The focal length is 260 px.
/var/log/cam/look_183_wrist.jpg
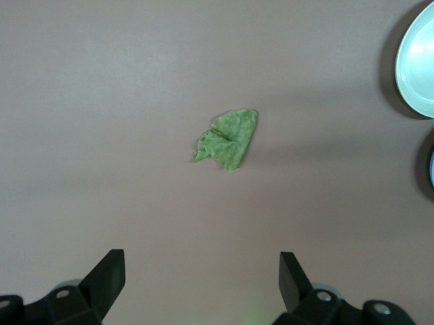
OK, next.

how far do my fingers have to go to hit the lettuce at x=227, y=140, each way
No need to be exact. Right by 2 centimeters, up by 8 centimeters and forward by 32 centimeters.
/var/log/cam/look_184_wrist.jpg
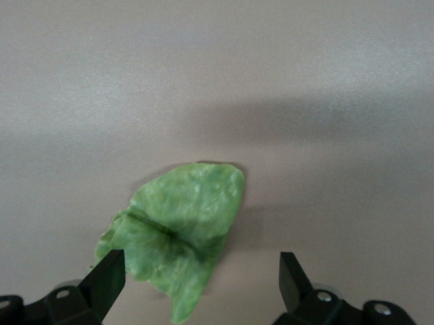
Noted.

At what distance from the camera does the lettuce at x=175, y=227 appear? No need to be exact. Roughly 19 centimeters.
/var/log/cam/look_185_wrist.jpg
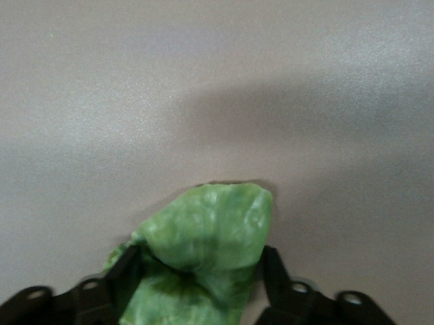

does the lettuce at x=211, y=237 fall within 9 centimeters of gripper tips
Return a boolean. True
